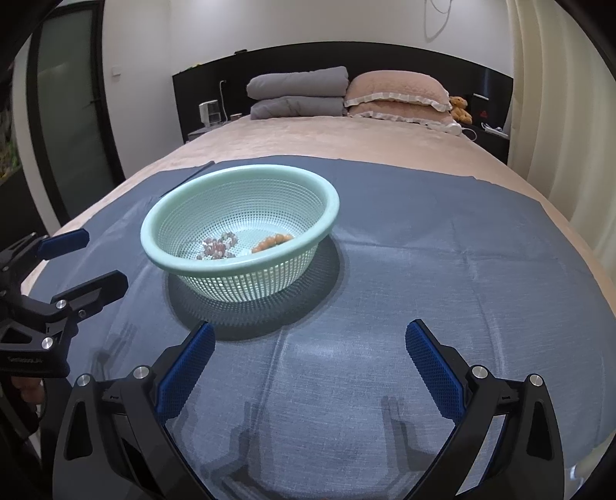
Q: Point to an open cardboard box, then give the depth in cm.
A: There isn't an open cardboard box in this view.
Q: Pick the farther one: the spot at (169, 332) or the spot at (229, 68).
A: The spot at (229, 68) is farther.
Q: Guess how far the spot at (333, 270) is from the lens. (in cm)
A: About 25.4 centimetres.
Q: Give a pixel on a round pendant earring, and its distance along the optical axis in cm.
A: I'd need a view that shows the round pendant earring, and this one doesn't.
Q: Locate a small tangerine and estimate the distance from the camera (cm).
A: I can't find the small tangerine in this picture.
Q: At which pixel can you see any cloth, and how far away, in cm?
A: (442, 269), 24.5 centimetres
